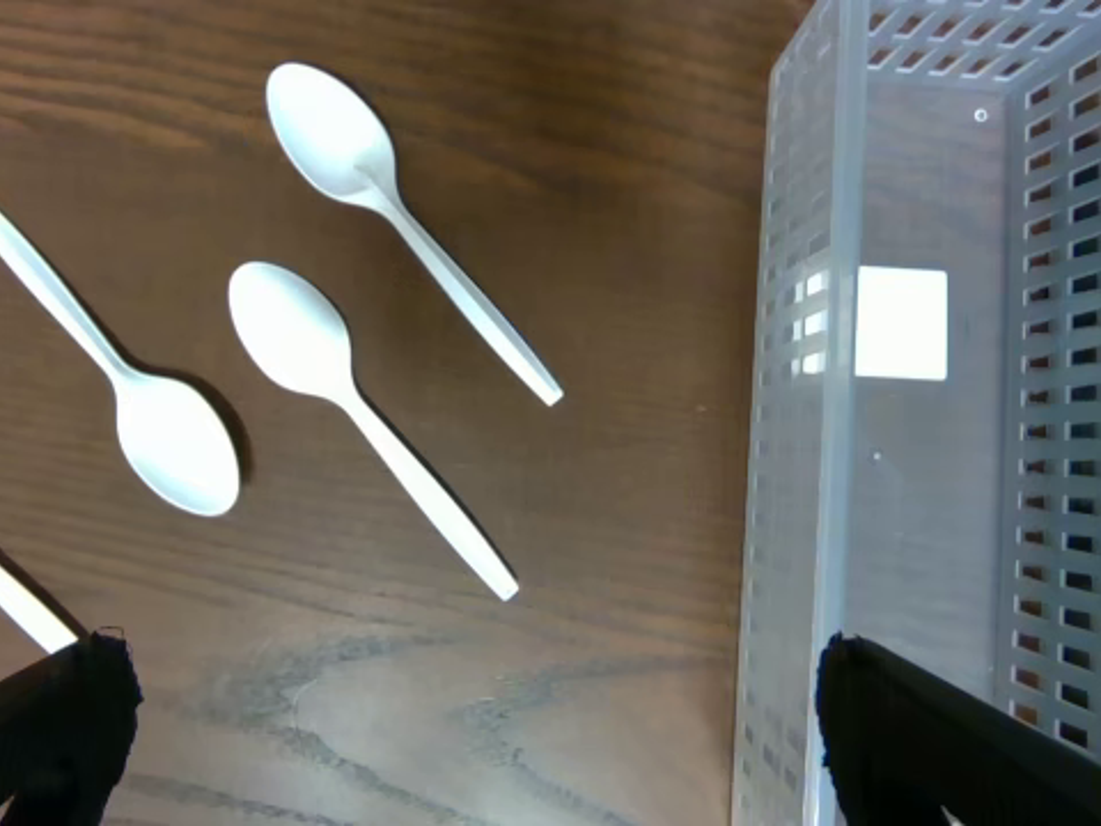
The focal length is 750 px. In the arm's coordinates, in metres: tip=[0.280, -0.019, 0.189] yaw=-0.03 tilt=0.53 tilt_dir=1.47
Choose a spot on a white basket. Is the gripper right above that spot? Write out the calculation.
White basket: at (975, 443)
Going straight down, the gripper lands at: (444, 537)
Gap right in the image ~ 0.216 m
Gap up in the image ~ 0.039 m
Image right, in the arm's axes = (cos(yaw), sin(yaw)) = (cos(-0.03), sin(-0.03)) = (1.000, -0.030)
Image up, in the arm's axes = (-sin(yaw), cos(yaw)) = (0.030, 1.000)
Move = gap right * image right + gap up * image up = 0.216 * (1.000, -0.030) + 0.039 * (0.030, 1.000) = (0.217, 0.033) m
Goal = tip + move = (0.280, -0.019) + (0.217, 0.033) = (0.497, 0.014) m
Distance to move = sqrt(0.217**2 + 0.033**2) = 0.219 m
Lined up (within 0.02 m)? 0.219 >= 0.02, so no
